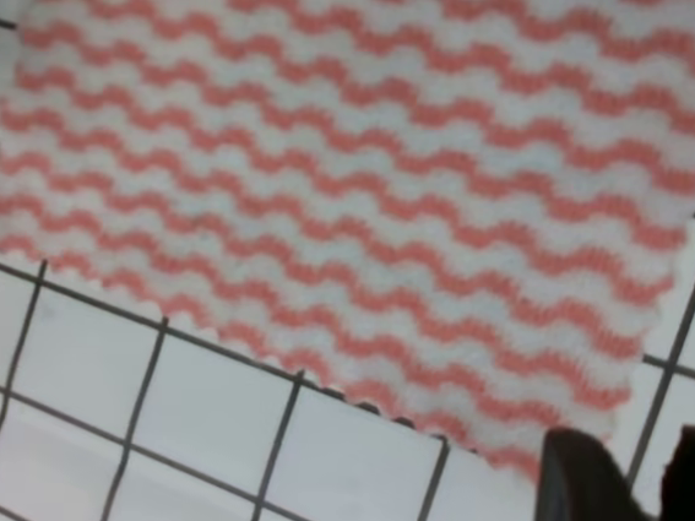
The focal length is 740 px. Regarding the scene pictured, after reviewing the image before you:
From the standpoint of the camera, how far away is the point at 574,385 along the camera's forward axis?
7.70 inches

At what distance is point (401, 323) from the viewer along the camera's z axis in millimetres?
207

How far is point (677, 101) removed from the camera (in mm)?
193

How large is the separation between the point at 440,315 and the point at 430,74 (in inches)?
2.61

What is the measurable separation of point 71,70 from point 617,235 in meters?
0.171

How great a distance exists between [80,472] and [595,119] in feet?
0.608

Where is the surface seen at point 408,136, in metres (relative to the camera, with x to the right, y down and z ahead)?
(0.017, -0.034, 0.208)

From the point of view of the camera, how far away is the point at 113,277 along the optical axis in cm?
23.2

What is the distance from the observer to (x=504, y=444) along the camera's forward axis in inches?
7.85

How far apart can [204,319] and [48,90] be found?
9.1 cm

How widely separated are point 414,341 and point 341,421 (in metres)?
0.032

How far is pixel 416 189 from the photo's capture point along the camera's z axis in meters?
0.207

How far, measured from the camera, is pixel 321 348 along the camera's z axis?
0.698 ft

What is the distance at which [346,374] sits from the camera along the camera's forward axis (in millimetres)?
210

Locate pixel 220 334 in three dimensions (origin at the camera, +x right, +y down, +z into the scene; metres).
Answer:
(-0.038, 0.022, 0.222)

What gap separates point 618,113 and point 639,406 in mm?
75

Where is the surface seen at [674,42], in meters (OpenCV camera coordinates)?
(0.082, -0.054, 0.193)

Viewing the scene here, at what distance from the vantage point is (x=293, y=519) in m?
0.216
